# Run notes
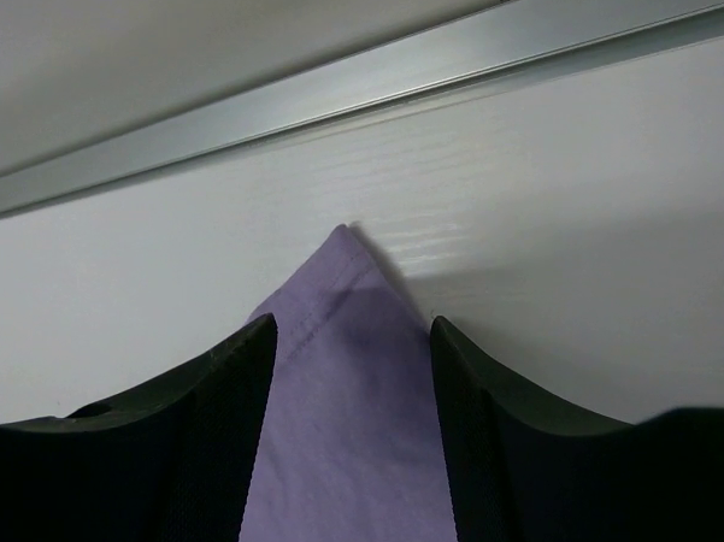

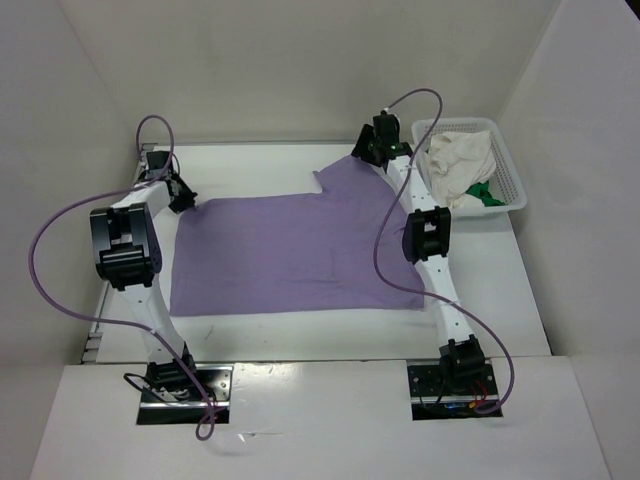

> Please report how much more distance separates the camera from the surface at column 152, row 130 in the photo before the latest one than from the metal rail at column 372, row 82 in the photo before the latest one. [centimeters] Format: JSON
{"answer_cm": 4.8}
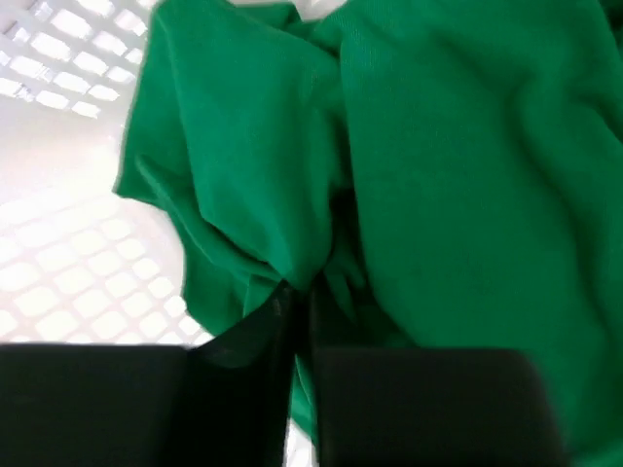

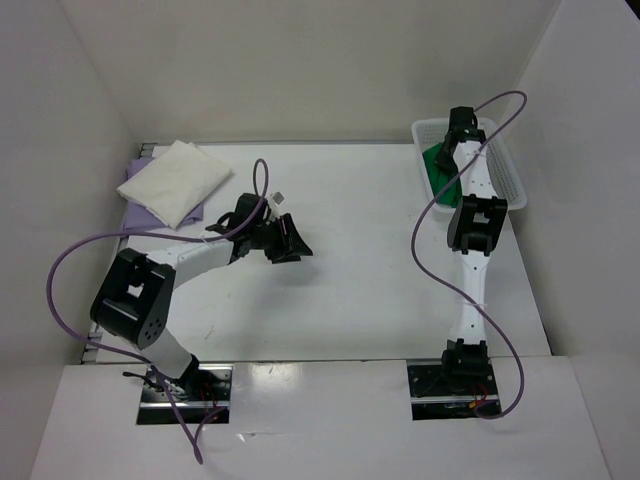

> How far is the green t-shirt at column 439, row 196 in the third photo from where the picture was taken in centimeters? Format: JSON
{"answer_cm": 10.9}
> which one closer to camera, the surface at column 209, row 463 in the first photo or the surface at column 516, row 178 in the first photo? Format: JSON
{"answer": "surface at column 209, row 463 in the first photo"}
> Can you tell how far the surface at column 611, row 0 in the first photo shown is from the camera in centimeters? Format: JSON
{"answer_cm": 12.3}
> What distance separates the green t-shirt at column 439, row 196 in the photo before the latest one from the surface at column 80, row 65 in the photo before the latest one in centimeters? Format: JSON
{"answer_cm": 12.7}
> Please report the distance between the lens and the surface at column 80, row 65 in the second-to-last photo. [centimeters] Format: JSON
{"answer_cm": 13.0}
